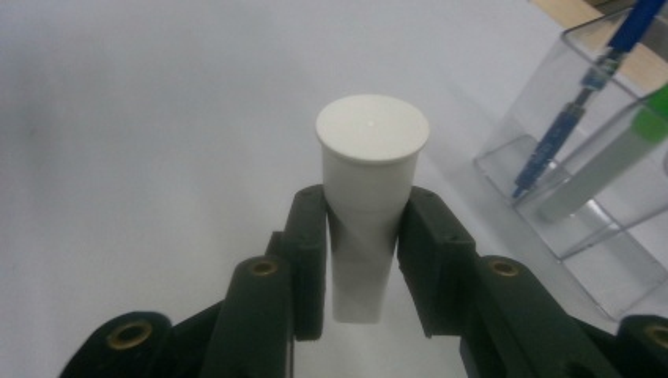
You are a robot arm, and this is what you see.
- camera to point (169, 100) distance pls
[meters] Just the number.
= 0.254
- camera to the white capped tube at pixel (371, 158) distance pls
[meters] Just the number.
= 0.066
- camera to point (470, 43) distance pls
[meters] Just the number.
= 0.310
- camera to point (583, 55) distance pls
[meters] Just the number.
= 0.149
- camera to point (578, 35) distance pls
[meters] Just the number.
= 0.162
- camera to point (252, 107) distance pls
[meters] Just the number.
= 0.255
